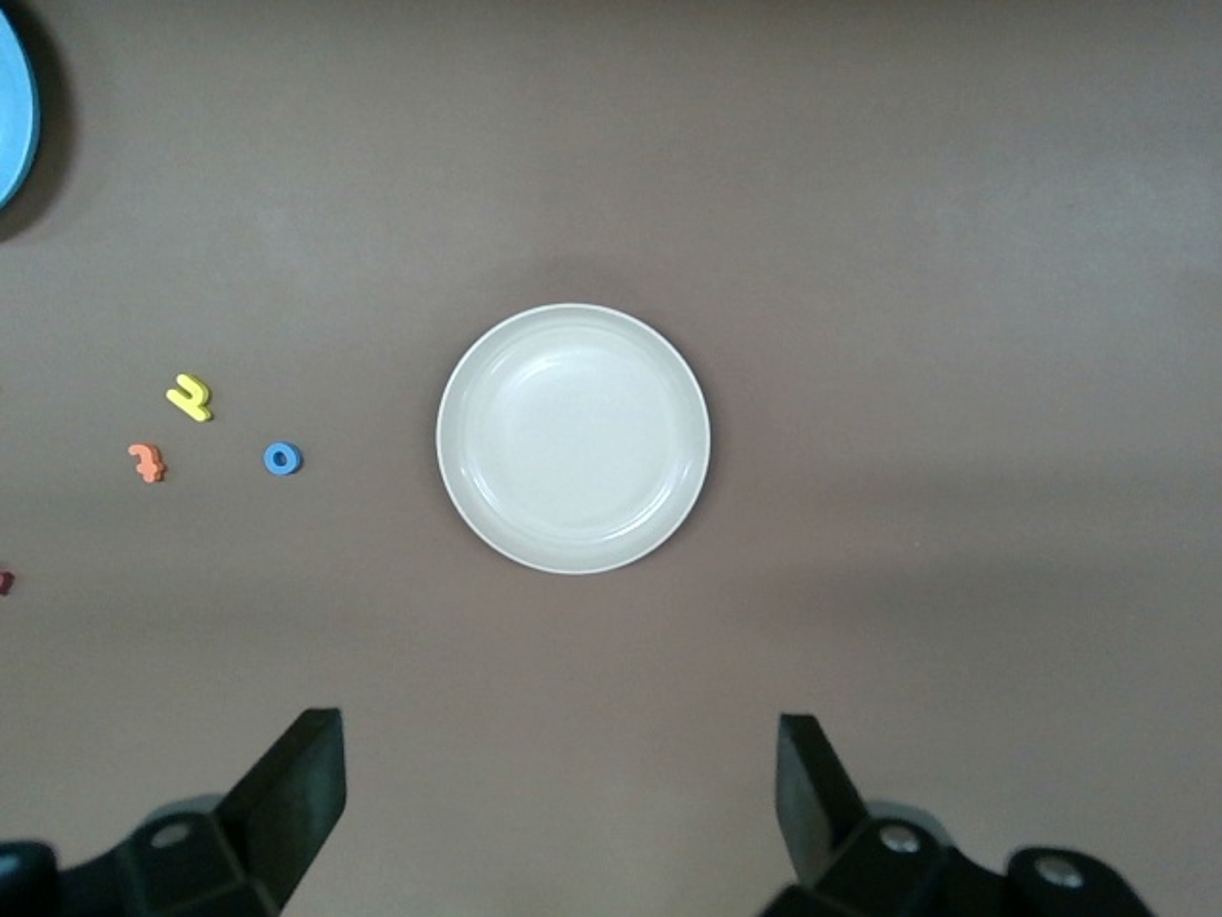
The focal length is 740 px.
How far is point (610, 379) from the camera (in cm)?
54.6
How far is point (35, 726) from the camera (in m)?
0.621
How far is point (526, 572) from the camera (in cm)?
58.1
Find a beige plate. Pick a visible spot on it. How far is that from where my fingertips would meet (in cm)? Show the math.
Where the fingertips would meet: pixel (567, 730), depth ≈ 16.4 cm
Beige plate: pixel (573, 440), depth ≈ 55.5 cm
Forward = object depth − fingertip depth = 55.5 − 16.4 = 39.1 cm
Right of the fingertips ≈ -2.1 cm
Down from the fingertips ≈ -7.6 cm
Distance = √(forward² + right² + down²) = √(39.1² + (-2.1)² + (-7.6)²) = 39.9 cm
